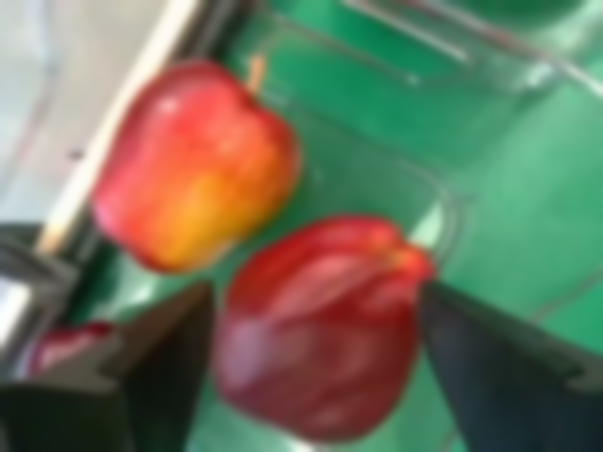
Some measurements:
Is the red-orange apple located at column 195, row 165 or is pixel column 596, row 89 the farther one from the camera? pixel column 596, row 89
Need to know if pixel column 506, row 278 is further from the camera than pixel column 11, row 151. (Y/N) N
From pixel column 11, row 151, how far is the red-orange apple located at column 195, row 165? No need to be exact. 17 centimeters
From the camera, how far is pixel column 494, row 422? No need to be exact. 8 centimeters
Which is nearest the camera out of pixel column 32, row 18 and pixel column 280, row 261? pixel column 280, row 261
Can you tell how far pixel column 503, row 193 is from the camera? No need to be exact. 19 centimeters
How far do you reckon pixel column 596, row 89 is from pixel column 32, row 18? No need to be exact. 30 centimeters
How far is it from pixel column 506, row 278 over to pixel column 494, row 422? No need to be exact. 13 centimeters
